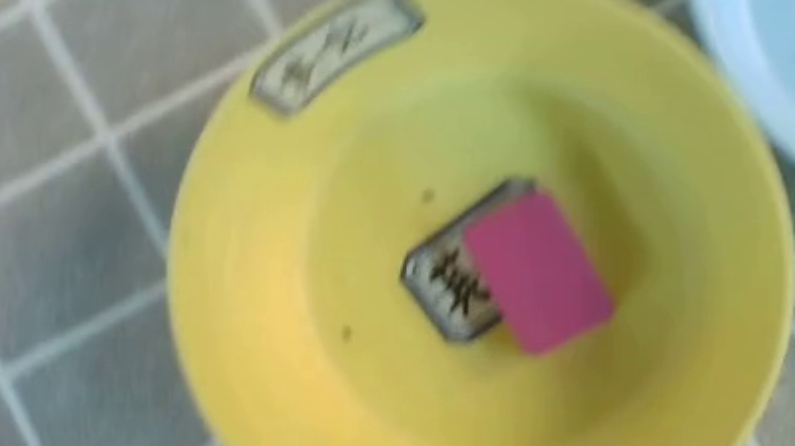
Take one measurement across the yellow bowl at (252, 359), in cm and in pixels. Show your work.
True size ≈ 12.0 cm
Edge pixels: (168, 269), (794, 269)
Size in the image = 794 − 168 = 626 px
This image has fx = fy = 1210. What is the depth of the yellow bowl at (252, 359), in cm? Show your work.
Distance = focal length × true size ÷ size in the image = 1210 × 12.0 ÷ 626 = 23.2 cm
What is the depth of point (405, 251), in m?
0.278
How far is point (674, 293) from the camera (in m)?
0.266
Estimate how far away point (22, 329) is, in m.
0.283
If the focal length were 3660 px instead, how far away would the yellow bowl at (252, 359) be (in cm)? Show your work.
Distance = focal length × true size ÷ size in the image = 3660 × 12.0 ÷ 626 = 70.2 cm
